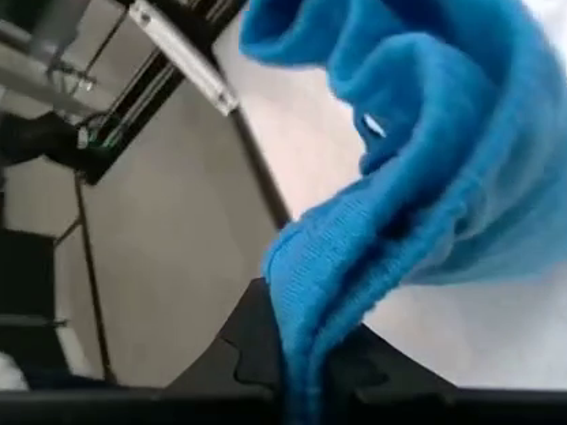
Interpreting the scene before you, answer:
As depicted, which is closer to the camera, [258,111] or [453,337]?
[453,337]

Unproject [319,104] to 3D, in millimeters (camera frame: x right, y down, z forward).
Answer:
(36, -112, 467)

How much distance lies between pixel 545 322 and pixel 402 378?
24.4 cm

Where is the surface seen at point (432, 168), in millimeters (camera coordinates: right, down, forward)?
(28, -8, 88)

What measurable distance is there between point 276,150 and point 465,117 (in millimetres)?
402

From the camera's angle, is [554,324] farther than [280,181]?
No

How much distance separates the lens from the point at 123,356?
7.013 ft

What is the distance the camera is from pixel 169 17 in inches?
21.18

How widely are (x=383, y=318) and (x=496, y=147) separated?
0.28 m

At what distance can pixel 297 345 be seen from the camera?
7.7 centimetres

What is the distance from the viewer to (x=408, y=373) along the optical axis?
0.209 ft

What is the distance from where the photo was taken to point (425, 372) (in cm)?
6.5

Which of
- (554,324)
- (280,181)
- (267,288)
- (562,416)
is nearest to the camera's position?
(562,416)

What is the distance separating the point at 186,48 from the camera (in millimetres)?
514

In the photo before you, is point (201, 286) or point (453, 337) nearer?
point (453, 337)

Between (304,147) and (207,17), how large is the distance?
0.783ft

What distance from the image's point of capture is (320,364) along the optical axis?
7.2 centimetres

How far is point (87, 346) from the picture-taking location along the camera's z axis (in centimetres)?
234.6

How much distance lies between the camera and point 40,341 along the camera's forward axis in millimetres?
2305

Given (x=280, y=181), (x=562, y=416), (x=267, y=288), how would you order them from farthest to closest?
(x=280, y=181) > (x=267, y=288) > (x=562, y=416)

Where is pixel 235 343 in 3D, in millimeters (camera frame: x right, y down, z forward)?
(-8, 21, 70)

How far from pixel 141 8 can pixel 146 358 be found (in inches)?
72.98

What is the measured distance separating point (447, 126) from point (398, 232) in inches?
0.92
